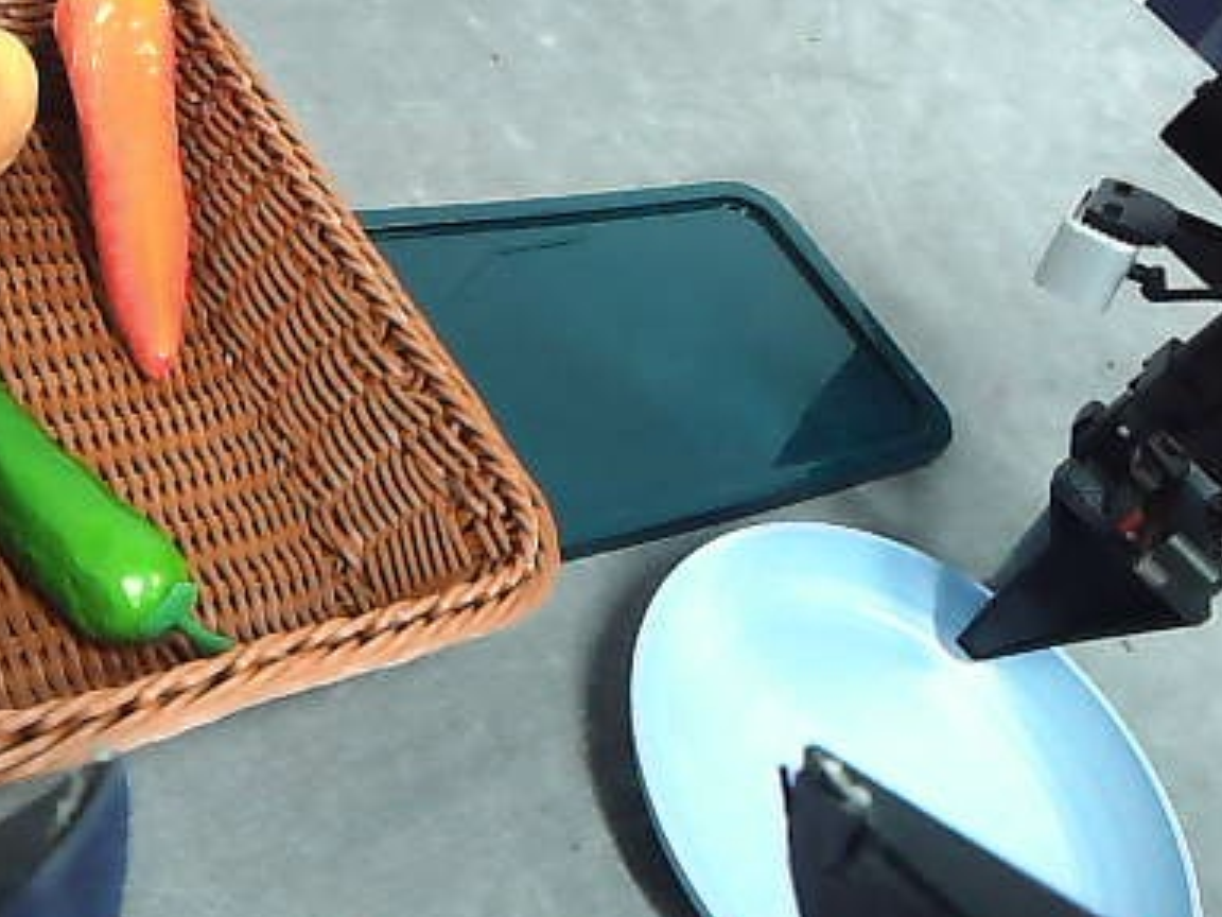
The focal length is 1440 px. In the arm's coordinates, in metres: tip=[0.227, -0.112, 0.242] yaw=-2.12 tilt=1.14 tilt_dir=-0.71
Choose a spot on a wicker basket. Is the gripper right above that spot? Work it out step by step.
Wicker basket: pixel (440, 597)
Where the gripper would land: below the picture
Gap right in the picture ≈ 0.053 m
Gap up in the picture ≈ 0.171 m
Picture right, in the arm's axes = (cos(yaw), sin(yaw)) = (cos(-2.12), sin(-2.12)) = (-0.522, -0.853)
Picture up, in the arm's axes = (-sin(yaw), cos(yaw)) = (0.853, -0.522)
Move = gap right · picture right + gap up · picture up = 0.053 · (-0.522, -0.853) + 0.171 · (0.853, -0.522) = (0.118, -0.134) m
Goal = tip + move = (0.227, -0.112) + (0.118, -0.134) = (0.345, -0.246) m
Length of the move = √(0.118² + (-0.134)²) = 0.179 m
Lined up (within 0.02 m)? 0.179 ≥ 0.02, so no
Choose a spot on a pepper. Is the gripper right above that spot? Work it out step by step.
Pepper: pixel (33, 485)
Where the gripper would land: below the picture
Gap right in the picture ≈ -0.054 m
Gap up in the picture ≈ 0.193 m
Picture right, in the arm's axes = (cos(yaw), sin(yaw)) = (cos(-2.12), sin(-2.12)) = (-0.522, -0.853)
Picture up, in the arm's axes = (-sin(yaw), cos(yaw)) = (0.853, -0.522)
Move = gap right · picture right + gap up · picture up = -0.054 · (-0.522, -0.853) + 0.193 · (0.853, -0.522) = (0.193, -0.055) m
Goal = tip + move = (0.227, -0.112) + (0.193, -0.055) = (0.420, -0.167) m
Length of the move = √(0.193² + (-0.055)²) = 0.201 m
Lined up (within 0.02 m)? 0.201 ≥ 0.02, so no
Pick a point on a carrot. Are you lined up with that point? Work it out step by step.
Carrot: pixel (128, 138)
Where the gripper would land: below the picture
Gap right in the picture ≈ -0.053 m
Gap up in the picture ≈ 0.334 m
Picture right, in the arm's axes = (cos(yaw), sin(yaw)) = (cos(-2.12), sin(-2.12)) = (-0.522, -0.853)
Picture up, in the arm's axes = (-sin(yaw), cos(yaw)) = (0.853, -0.522)
Move = gap right · picture right + gap up · picture up = -0.053 · (-0.522, -0.853) + 0.334 · (0.853, -0.522) = (0.313, -0.129) m
Goal = tip + move = (0.227, -0.112) + (0.313, -0.129) = (0.540, -0.241) m
Length of the move = √(0.313² + (-0.129)²) = 0.339 m
Lined up (within 0.02 m)? 0.339 ≥ 0.02, so no
